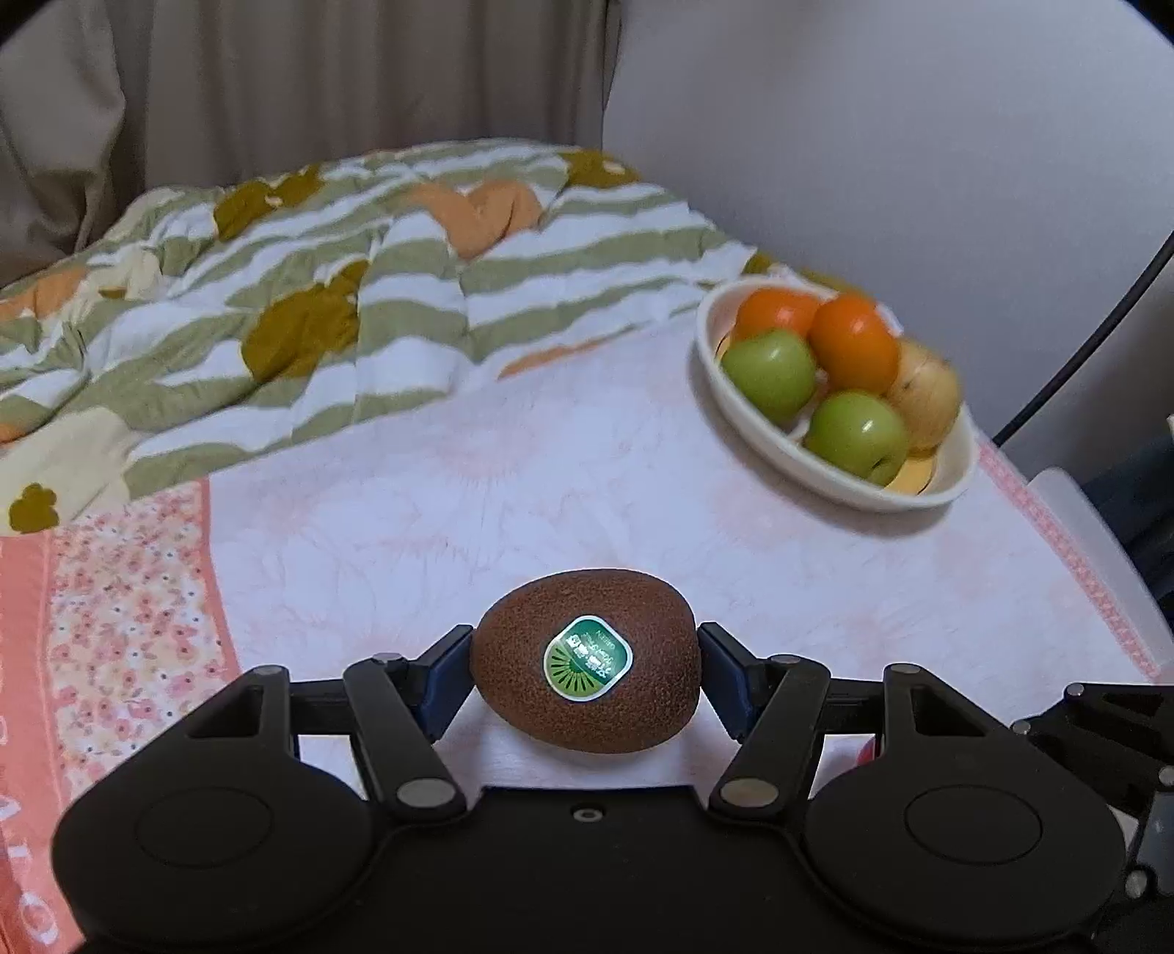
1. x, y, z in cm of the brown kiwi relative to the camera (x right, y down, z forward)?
(0.0, 3.5, 12.6)
